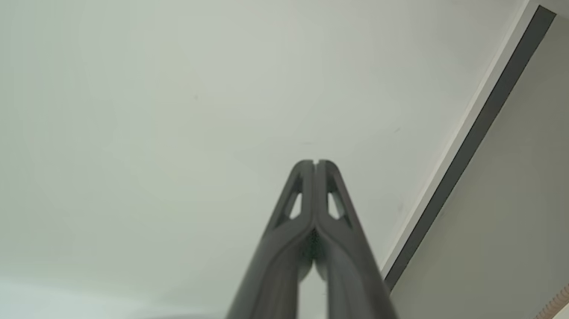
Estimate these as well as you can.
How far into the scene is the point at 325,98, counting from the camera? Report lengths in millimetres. 702 millimetres.
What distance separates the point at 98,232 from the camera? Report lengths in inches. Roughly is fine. 36 inches.
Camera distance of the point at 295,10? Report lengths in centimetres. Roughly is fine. 62 centimetres.
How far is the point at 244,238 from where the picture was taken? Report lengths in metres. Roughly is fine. 0.91 metres.
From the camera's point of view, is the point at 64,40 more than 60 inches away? Nope.
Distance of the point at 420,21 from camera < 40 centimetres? Nope.
